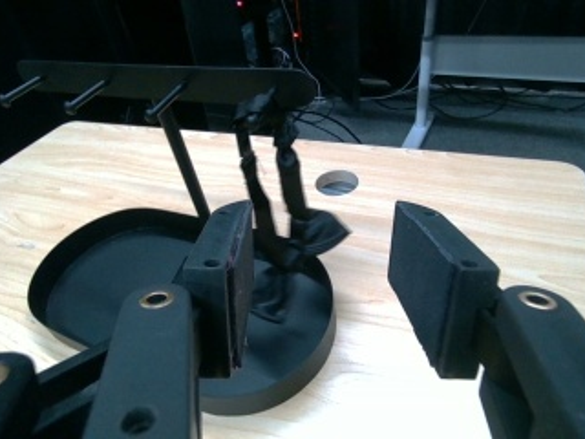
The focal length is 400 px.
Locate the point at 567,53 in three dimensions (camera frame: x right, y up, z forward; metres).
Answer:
(0.939, 0.566, 1.352)

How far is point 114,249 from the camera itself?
0.427 meters

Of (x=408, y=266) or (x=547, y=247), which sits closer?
(x=408, y=266)

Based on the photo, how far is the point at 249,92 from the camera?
25.2 centimetres

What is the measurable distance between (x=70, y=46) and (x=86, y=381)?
1.608 m

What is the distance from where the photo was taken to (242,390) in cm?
28.7

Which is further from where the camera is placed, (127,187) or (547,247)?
(127,187)

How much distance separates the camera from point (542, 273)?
0.327 m

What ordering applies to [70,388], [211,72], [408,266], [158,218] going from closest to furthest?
[70,388]
[408,266]
[211,72]
[158,218]

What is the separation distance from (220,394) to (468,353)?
24.5 cm

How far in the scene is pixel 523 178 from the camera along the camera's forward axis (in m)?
0.420

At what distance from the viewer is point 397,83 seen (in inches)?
79.06

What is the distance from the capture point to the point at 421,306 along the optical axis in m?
0.088

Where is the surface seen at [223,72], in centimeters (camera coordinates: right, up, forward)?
(-4.3, 9.2, 24.9)

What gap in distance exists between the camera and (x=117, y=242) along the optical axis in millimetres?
434

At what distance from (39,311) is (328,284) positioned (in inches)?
10.33

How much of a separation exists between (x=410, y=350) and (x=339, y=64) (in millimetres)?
1628

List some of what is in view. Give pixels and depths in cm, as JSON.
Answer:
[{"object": "rack", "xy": [169, 81], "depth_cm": 26.8}, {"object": "tray", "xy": [86, 275], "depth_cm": 40.3}]
